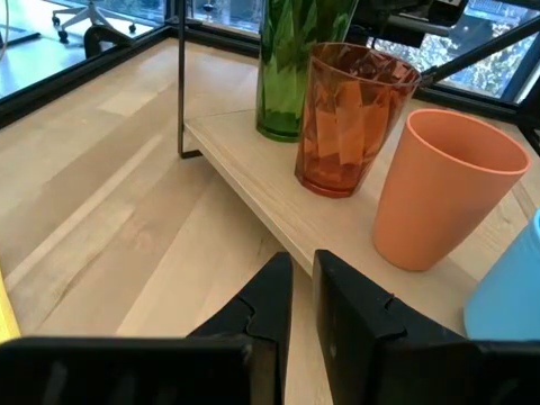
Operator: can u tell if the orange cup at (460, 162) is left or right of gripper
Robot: right
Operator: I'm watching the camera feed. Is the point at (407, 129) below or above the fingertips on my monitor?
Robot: above
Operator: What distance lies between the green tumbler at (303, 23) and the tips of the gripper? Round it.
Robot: 26 centimetres
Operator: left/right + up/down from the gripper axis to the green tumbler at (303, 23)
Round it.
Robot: 2 centimetres right, then 10 centimetres up
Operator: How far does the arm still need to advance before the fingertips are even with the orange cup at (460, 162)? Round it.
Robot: 11 centimetres
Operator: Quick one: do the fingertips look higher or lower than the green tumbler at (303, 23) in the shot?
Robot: lower
